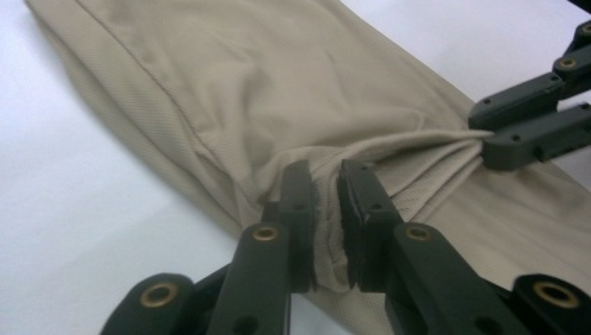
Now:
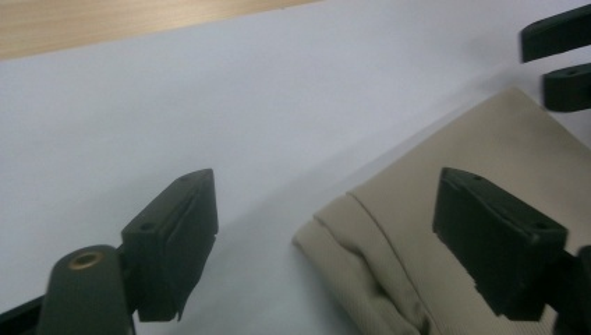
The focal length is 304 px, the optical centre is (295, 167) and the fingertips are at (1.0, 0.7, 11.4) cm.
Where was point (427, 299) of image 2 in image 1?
[280, 208]
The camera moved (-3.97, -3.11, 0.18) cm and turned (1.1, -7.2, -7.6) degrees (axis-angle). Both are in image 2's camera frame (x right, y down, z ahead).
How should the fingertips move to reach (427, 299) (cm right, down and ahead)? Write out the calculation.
In image 1: (280, 208)
Lens distortion: small
Without the rotation = (280, 208) rotated by (-1.1, 7.2, 7.6) degrees = (312, 214)
Disparity in x = 312 − 427 = -115 px
Pixels from centre = 312 − 295 = 17 px
Depth = (focal length × move right − pixels from centre × move ahead) / disparity = (304 × (-3.97) − 17 × 0.18) / (-115) = (-1206.88 − 3.06) / (-115) = -1209.94 / (-115) = 10.5 cm
Right of the camera = (x − centre x) × depth / focal length = (427 − 295) × 10.5 / 304 = 4.6 cm
Down from the camera = (y − centre y) × depth / focal length = (299 − 167) × 10.5 / 304 = 4.6 cm
Offset = (right, down, depth) − fingertips = (4.6, 4.6, 10.5) − (1.0, 0.7, 11.4) = (3.6, 3.9, -0.9) cm
Between the fingers? no
